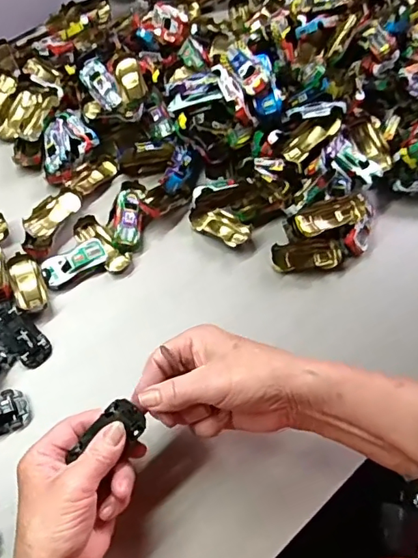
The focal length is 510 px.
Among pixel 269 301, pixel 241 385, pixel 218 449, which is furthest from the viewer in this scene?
pixel 269 301

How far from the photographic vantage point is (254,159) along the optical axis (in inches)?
20.25

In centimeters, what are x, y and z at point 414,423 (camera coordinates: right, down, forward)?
(12.7, 9.1, 32.6)

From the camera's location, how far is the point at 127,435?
344 mm

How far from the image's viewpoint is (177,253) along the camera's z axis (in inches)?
19.48

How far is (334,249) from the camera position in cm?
50.0

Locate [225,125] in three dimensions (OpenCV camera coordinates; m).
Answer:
(0.014, -0.149, 0.515)

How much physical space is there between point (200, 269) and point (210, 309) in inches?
1.75

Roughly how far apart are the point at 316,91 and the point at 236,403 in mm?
338

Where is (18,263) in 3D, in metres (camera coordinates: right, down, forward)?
(-0.182, -0.014, 0.470)

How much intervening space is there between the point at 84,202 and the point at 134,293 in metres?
0.111

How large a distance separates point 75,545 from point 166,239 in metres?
0.291

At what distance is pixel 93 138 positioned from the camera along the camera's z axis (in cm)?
52.5

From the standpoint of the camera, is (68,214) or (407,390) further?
(68,214)

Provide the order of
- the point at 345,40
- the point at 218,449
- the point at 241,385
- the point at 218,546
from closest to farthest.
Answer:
the point at 241,385, the point at 218,546, the point at 218,449, the point at 345,40

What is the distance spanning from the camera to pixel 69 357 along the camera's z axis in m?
0.435

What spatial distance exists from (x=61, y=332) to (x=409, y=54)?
18.01 inches

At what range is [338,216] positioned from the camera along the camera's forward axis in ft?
1.644

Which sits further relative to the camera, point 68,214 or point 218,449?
point 68,214

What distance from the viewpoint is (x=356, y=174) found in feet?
1.681

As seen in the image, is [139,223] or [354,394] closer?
[354,394]

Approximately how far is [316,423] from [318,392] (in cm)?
2.9

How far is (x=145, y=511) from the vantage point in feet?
1.241
